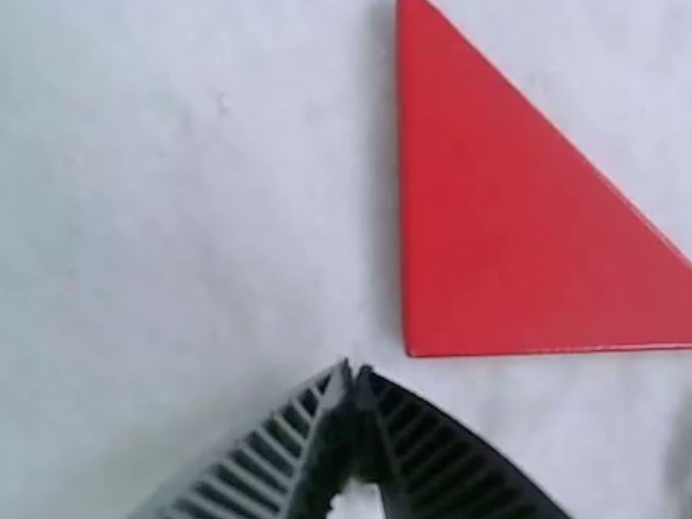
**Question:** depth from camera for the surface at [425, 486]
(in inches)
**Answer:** About 3.9 inches

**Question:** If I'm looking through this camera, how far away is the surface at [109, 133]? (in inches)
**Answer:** About 5.2 inches

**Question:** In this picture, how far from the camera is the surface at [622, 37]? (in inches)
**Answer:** About 5.3 inches

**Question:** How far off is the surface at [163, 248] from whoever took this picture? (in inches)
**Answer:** About 5.2 inches

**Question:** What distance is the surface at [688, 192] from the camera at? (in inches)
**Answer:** About 5.3 inches

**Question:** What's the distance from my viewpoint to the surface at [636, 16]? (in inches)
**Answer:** About 5.3 inches

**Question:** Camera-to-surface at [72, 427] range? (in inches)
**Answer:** About 5.1 inches

